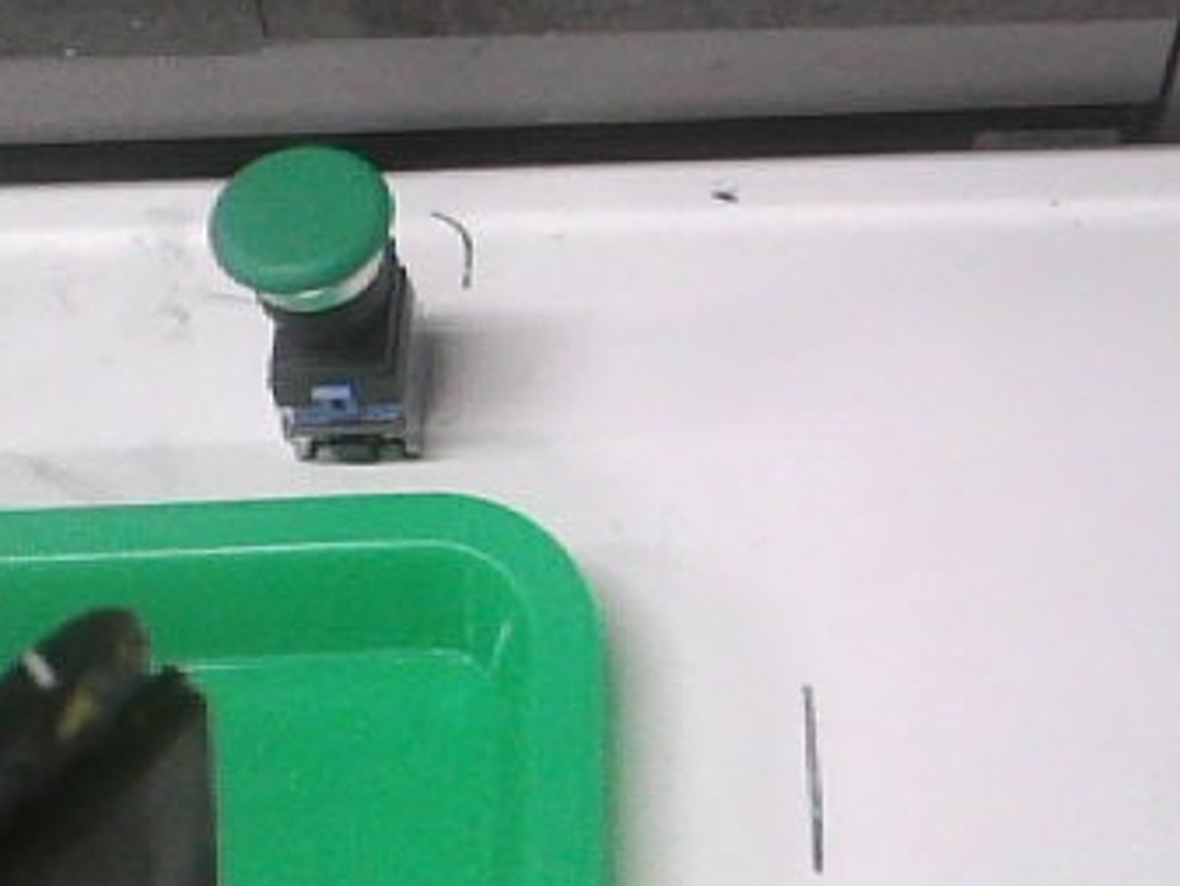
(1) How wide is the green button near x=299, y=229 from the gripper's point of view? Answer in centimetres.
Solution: around 3.6 cm
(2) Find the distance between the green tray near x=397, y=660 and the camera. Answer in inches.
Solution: around 14.7 in
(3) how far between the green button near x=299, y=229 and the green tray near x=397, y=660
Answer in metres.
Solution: around 0.096 m
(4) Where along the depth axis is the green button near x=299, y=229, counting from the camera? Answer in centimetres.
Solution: around 35.7 cm
